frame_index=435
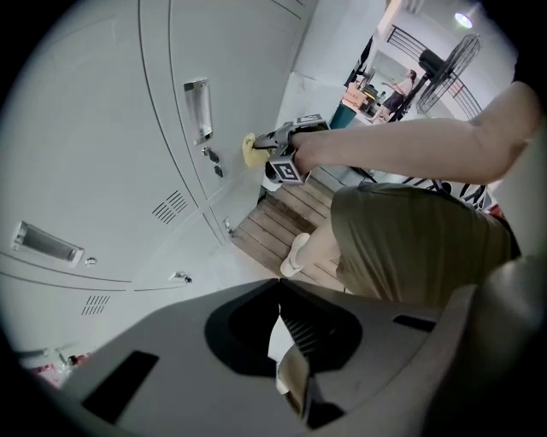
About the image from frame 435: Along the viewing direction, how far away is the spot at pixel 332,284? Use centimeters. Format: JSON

{"result_cm": 71.3}

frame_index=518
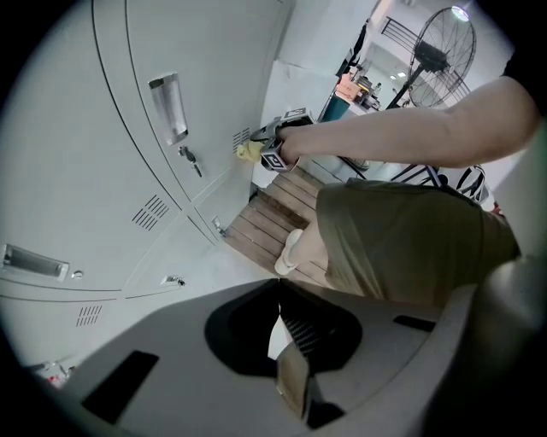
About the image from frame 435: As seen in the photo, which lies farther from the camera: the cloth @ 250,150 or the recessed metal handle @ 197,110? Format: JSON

{"result": "cloth"}

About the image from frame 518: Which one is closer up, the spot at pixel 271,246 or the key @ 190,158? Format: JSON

{"result": "key @ 190,158"}

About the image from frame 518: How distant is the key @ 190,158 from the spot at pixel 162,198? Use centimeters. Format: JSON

{"result_cm": 9.8}

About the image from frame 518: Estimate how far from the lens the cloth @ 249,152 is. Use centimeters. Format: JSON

{"result_cm": 37.8}

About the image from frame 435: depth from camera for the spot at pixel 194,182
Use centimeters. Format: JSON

{"result_cm": 24.4}

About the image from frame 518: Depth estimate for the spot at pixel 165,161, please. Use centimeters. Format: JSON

{"result_cm": 17.0}

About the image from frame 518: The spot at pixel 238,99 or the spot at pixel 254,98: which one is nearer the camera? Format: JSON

{"result": "spot at pixel 238,99"}

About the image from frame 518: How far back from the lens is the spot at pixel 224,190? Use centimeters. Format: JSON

{"result_cm": 43.0}

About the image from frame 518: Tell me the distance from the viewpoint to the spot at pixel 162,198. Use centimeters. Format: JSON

{"result_cm": 20.6}

